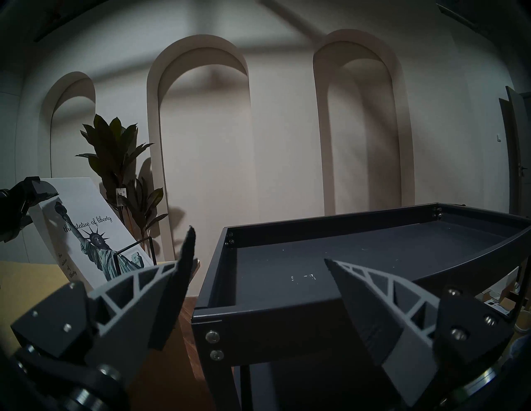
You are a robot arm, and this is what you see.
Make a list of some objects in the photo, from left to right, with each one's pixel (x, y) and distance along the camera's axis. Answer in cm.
1. green potted plant: [112, 143]; 119.1 cm
2. green potted plant: [142, 204]; 144.3 cm

